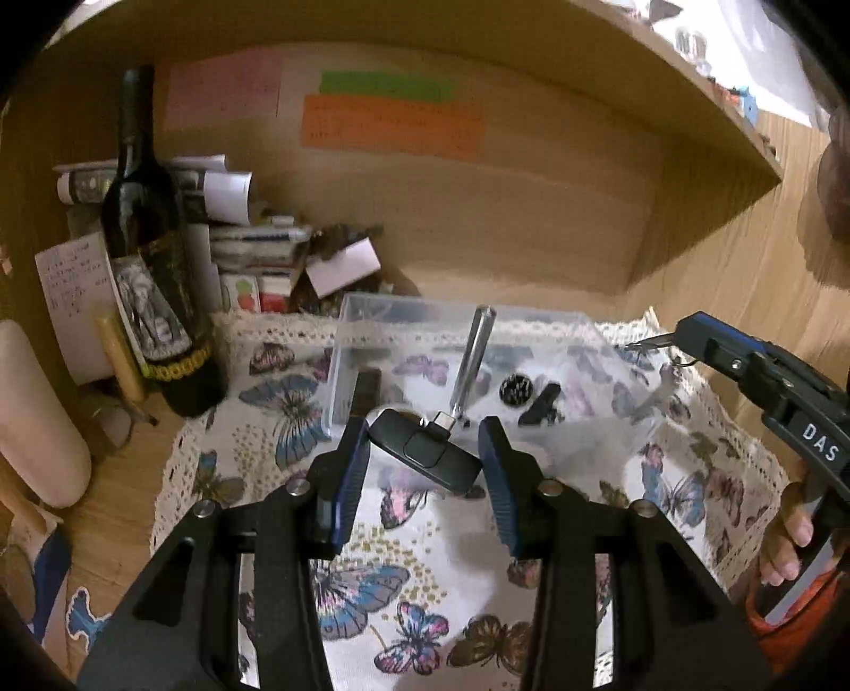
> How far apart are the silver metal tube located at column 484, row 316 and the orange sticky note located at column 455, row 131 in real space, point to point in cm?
around 23.4 cm
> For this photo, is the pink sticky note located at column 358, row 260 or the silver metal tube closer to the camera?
the silver metal tube
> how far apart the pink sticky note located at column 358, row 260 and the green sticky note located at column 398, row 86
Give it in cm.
around 20.1 cm
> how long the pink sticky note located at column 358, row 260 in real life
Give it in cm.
around 7.1 cm
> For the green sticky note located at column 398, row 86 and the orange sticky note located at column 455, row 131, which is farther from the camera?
the orange sticky note
